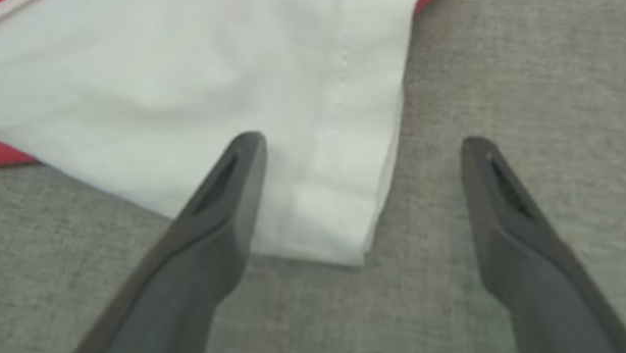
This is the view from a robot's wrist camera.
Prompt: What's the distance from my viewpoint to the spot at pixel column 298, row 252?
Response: approx. 10.0 cm

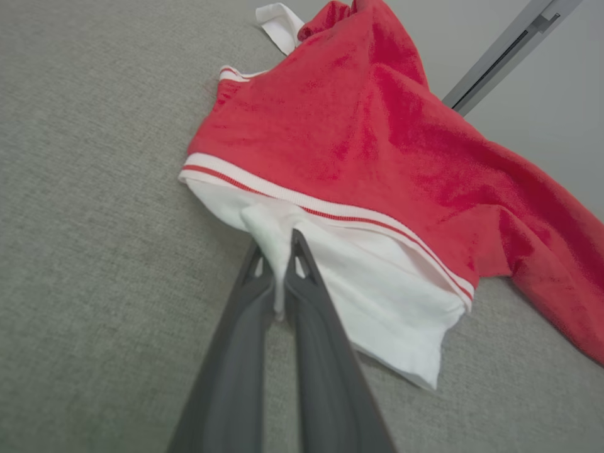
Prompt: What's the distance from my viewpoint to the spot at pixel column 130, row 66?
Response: approx. 17.9 cm

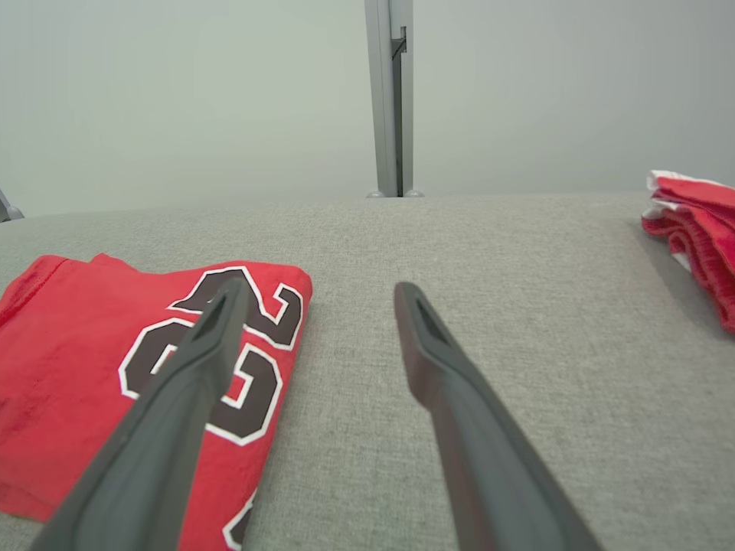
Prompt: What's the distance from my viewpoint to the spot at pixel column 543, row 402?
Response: approx. 18.3 cm

